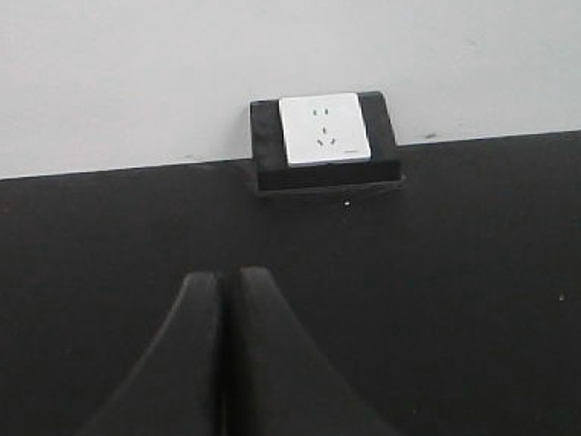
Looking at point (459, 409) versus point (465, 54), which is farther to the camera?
point (465, 54)

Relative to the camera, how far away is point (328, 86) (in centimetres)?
81.8

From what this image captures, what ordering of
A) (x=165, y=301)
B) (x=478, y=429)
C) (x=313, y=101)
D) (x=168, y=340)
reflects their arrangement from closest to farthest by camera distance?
(x=168, y=340)
(x=478, y=429)
(x=165, y=301)
(x=313, y=101)

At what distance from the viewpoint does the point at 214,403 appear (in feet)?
0.278

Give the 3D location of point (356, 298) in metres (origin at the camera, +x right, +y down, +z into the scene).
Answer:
(0.050, 0.061, 0.596)

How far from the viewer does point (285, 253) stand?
2.157ft

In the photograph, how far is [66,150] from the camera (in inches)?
32.08

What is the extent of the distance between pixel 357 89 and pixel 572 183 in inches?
9.22

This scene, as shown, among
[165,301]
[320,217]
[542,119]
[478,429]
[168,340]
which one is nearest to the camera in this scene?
[168,340]

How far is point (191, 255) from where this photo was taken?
0.660m

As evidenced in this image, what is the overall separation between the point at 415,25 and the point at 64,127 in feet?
1.296

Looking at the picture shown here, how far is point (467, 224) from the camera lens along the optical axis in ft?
2.271

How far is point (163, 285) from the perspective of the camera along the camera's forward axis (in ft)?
2.032

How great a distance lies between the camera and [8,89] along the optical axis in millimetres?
771

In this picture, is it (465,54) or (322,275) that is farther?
(465,54)

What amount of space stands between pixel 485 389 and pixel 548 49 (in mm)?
463

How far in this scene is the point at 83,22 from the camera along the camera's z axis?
2.447ft

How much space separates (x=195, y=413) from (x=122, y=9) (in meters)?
0.725

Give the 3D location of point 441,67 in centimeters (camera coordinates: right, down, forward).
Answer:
(16.5, -16.4, 82.4)

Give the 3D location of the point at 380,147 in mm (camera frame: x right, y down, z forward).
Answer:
(92, -73, 778)

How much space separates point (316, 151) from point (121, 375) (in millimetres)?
333

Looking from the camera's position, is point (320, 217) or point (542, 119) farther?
point (542, 119)

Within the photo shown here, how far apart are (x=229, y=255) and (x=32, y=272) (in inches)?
6.71
